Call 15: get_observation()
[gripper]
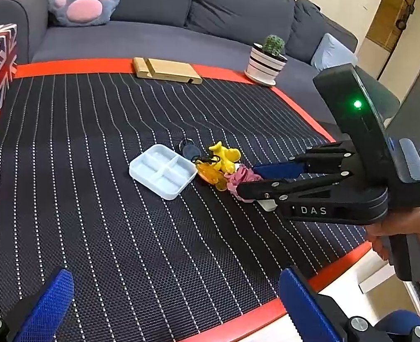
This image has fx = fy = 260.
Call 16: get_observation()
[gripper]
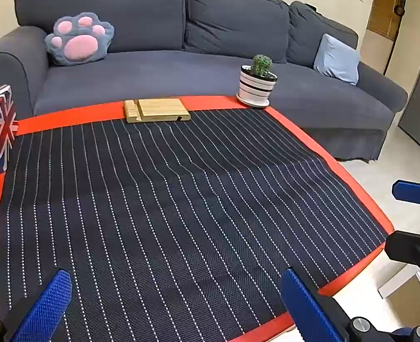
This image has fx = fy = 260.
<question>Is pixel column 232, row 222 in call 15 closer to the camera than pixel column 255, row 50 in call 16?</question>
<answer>yep</answer>
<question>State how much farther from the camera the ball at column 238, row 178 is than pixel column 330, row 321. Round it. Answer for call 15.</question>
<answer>20 cm</answer>
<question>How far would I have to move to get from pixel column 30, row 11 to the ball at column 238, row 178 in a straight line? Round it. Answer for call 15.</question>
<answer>68 cm</answer>
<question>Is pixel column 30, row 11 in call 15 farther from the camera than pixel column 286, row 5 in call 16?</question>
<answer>nope</answer>
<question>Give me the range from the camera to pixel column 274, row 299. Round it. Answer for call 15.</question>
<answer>20 cm</answer>
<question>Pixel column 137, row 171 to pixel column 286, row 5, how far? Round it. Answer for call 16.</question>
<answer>147 cm</answer>
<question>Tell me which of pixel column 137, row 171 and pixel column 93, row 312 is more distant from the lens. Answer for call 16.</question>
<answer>pixel column 137, row 171</answer>
